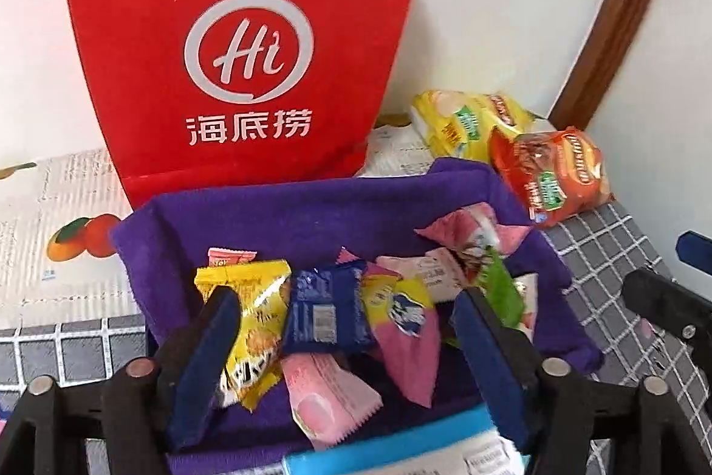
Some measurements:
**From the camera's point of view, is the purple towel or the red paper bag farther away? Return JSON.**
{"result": "purple towel"}

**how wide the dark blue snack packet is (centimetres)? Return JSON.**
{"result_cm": 4.4}

